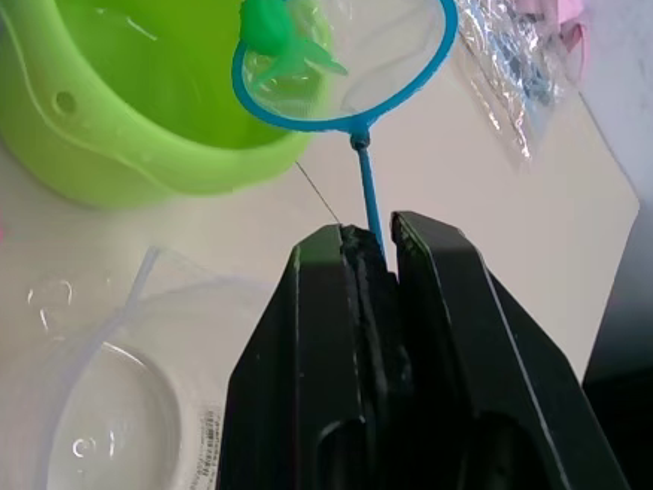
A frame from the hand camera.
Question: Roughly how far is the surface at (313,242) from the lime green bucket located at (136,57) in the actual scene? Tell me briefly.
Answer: Approximately 8.0in.

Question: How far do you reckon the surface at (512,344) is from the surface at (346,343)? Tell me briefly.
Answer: roughly 0.7in

